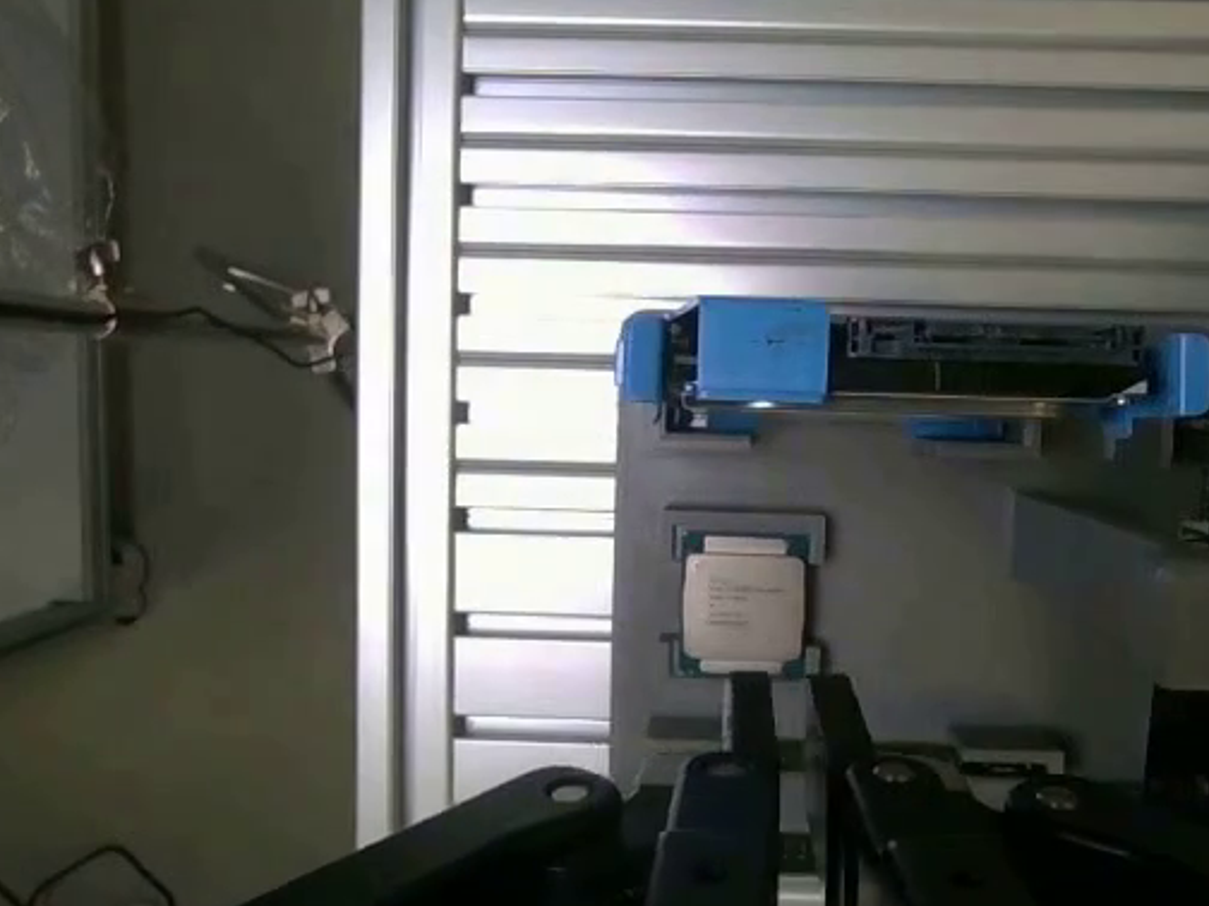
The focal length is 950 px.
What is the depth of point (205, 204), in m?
1.16
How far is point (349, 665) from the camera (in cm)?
119.9
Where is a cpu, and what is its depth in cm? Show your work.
Pixel: (742, 600)
Edge pixels: (682, 604), (804, 604)
Size in the image = 804 - 682 = 122 px
Actual size: about 4.3 cm
Depth = focal length * actual size / size in the image = 950 * 4.3 / 122 = 33.5 cm
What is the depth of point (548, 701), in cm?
35.7
